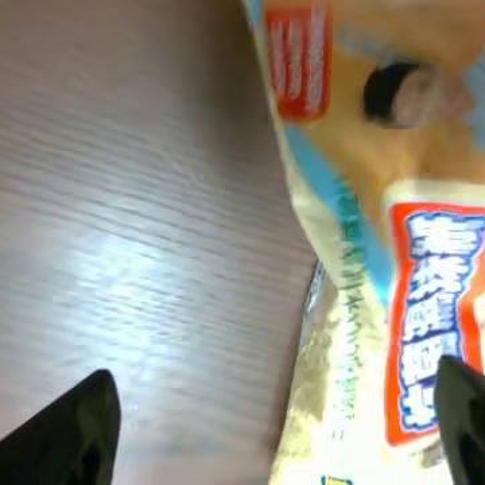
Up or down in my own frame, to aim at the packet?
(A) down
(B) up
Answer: B
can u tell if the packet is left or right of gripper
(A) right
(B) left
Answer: A
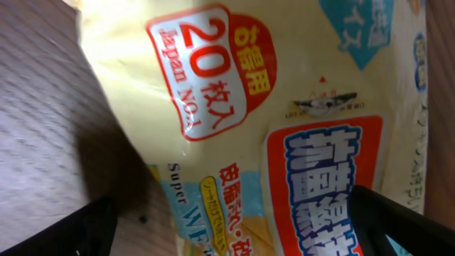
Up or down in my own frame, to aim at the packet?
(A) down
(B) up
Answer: B
